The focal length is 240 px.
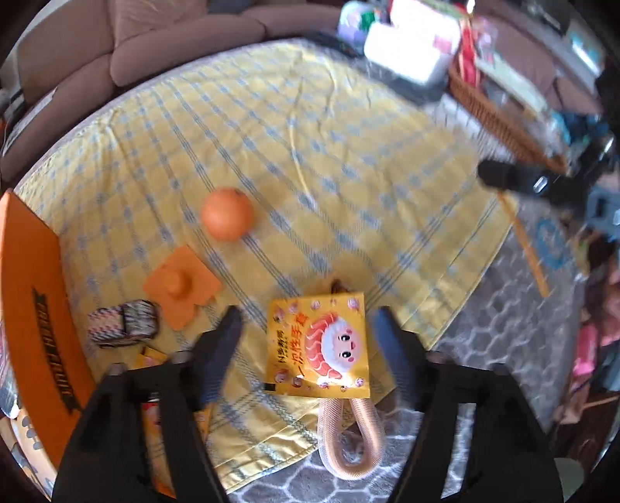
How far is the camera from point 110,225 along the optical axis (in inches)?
6.64

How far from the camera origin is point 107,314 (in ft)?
0.39

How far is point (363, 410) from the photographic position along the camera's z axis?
0.400ft

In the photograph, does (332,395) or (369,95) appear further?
(369,95)

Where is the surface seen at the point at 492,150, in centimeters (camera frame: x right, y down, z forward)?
(31.0, -16.7, 28.6)

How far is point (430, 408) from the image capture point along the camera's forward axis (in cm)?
5.1

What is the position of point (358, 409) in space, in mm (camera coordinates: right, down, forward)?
(32, 102, 124)

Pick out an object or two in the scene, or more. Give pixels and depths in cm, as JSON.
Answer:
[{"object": "small patterned box", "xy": [124, 321], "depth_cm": 12.2}, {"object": "knob", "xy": [180, 288], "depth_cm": 14.7}, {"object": "pink coiled tube", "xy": [349, 437], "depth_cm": 12.4}, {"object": "yellow snack packet", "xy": [318, 344], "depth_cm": 12.4}, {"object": "orange ball", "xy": [228, 213], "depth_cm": 15.2}, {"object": "yellow checked cloth", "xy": [310, 155], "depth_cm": 22.5}]

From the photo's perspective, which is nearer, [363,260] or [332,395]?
[332,395]

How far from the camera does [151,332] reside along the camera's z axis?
0.13 m

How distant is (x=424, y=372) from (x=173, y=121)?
0.34 meters

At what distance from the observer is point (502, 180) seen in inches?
3.48

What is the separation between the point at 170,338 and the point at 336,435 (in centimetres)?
13.0

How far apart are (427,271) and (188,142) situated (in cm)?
27.2

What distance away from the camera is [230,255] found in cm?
17.3

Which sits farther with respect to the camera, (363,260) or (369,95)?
(369,95)

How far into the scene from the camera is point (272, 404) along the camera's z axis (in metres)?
0.13

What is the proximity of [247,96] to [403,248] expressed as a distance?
27.4 cm
